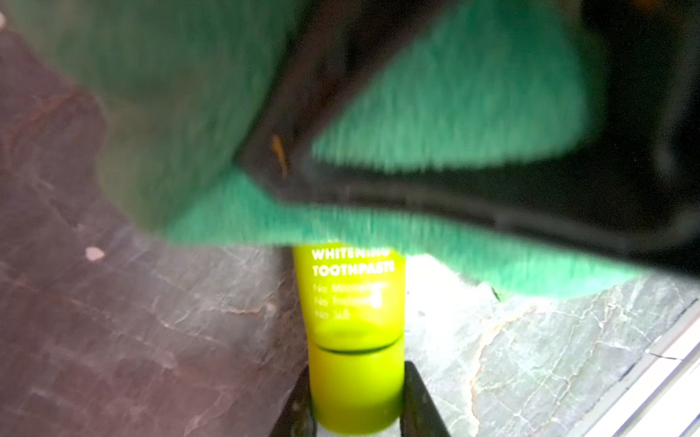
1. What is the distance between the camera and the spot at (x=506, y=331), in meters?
0.109
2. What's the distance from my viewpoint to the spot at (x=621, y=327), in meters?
0.118
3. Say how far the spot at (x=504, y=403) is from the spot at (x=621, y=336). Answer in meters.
0.061
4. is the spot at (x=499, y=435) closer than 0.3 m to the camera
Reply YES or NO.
YES.
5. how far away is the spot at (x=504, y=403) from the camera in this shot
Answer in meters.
0.112
